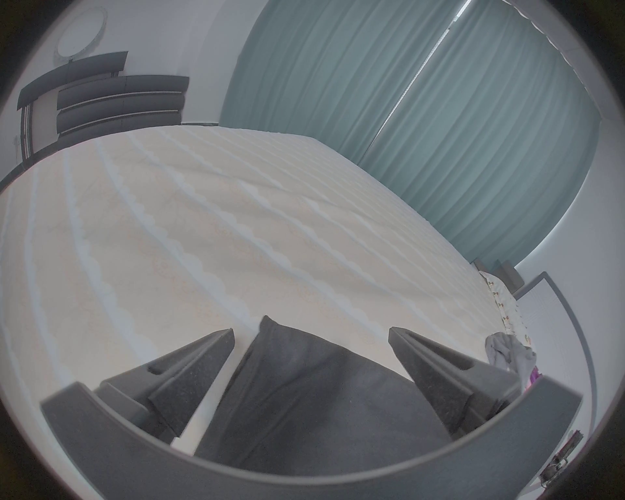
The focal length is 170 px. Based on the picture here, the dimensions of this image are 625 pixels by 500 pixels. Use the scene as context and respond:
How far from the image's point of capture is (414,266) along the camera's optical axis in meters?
0.363

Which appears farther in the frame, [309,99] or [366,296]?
[309,99]

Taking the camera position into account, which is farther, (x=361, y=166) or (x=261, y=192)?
(x=361, y=166)

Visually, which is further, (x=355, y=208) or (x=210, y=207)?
(x=355, y=208)

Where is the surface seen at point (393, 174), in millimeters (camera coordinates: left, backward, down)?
(-630, -1160, -571)

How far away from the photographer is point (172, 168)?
21.0 centimetres

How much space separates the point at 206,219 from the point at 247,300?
112 millimetres

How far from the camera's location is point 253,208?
0.774 feet

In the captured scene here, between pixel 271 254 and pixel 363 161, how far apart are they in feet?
4.274

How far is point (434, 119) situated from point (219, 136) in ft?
4.431

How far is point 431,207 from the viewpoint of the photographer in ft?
3.765

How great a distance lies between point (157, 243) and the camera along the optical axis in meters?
0.133

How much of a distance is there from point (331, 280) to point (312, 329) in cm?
7.2

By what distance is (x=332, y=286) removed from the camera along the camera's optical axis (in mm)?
207

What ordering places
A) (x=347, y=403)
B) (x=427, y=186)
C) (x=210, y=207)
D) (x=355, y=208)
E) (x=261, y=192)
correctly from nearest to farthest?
(x=347, y=403) < (x=210, y=207) < (x=261, y=192) < (x=355, y=208) < (x=427, y=186)

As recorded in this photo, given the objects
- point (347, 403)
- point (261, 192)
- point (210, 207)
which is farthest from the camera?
point (261, 192)

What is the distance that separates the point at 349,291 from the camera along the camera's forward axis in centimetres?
21.3

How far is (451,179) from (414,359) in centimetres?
147.1

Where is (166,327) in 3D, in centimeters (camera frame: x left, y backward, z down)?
(11.1, -9.8, 6.0)

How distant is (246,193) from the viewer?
0.829 feet

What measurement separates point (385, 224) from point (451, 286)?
0.290 meters

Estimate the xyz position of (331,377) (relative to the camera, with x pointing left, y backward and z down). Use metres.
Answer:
(-0.017, -0.124, 0.110)

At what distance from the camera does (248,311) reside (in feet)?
0.462
